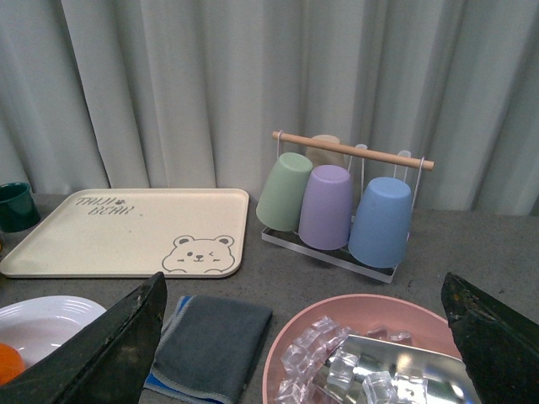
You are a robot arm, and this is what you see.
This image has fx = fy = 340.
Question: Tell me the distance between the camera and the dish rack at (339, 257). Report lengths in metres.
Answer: 0.526 m

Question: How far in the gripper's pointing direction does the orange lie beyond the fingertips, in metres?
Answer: 0.146 m

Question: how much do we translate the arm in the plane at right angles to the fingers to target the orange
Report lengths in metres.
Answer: Left: 0.278 m / down: 0.244 m

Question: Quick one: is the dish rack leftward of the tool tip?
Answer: No

